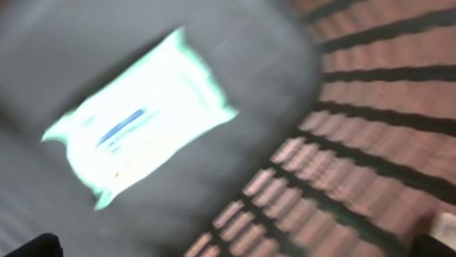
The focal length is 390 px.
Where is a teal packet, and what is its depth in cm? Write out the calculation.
Location: (162, 102)
Opposite edges: (72, 166), (209, 70)
Size in the image = sqrt((209 - 72)^2 + (166 - 70)^2) = 167 px
Actual size ≈ 13.8 cm
Depth = focal length * actual size / size in the image = 390 * 13.8 / 167 = 32.2 cm
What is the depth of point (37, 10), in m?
0.295
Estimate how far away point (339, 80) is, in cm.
31.9
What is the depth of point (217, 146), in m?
0.335
